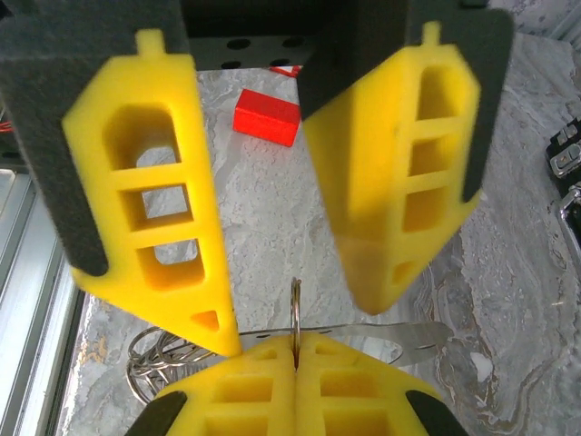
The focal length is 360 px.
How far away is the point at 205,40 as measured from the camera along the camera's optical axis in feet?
0.296

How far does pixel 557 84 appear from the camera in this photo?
543mm

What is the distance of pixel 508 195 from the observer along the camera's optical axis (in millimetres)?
385

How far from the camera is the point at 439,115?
7.5 cm

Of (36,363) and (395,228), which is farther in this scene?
(36,363)

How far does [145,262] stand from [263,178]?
0.858ft

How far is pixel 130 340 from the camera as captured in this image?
0.755 feet

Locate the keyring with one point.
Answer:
(297, 304)

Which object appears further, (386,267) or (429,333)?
(429,333)

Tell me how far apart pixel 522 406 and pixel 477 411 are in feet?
0.131

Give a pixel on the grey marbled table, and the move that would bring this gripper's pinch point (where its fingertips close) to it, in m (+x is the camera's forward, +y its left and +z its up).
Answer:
(272, 227), offset (0.205, 0.017, 0.028)

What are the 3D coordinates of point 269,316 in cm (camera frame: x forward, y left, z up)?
(25.8, 1.6, -7.1)

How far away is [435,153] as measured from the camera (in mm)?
78

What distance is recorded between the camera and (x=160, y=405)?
0.060m

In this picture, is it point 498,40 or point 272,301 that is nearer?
point 498,40

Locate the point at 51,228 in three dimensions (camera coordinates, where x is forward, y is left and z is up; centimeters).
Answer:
(25.7, 17.6, -0.7)

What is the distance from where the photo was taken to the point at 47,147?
5.1 cm

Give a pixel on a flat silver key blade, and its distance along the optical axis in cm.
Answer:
(399,334), 27.3 cm

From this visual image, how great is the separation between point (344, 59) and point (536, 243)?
365 mm

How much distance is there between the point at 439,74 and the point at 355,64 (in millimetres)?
20
